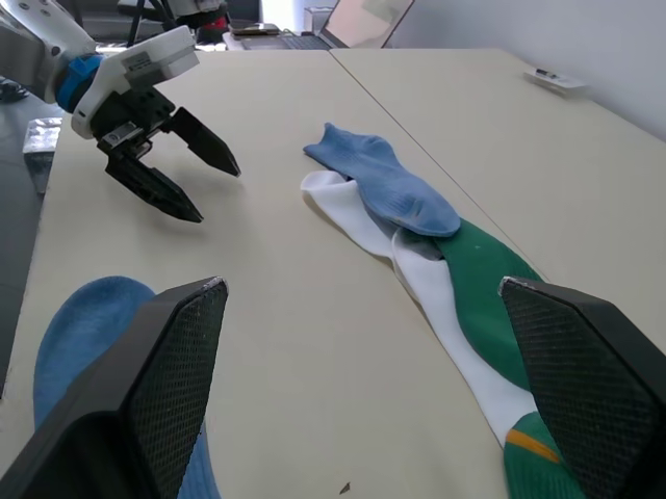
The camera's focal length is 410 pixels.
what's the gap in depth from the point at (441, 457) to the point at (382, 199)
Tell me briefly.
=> Estimated 142 mm.
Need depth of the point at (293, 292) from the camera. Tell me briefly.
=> I'd estimate 294 mm.
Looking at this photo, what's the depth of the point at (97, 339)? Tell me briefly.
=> Somewhere near 240 mm.
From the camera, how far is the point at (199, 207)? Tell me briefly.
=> Estimated at 348 mm.
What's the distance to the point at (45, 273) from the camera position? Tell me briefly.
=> It's about 279 mm away.
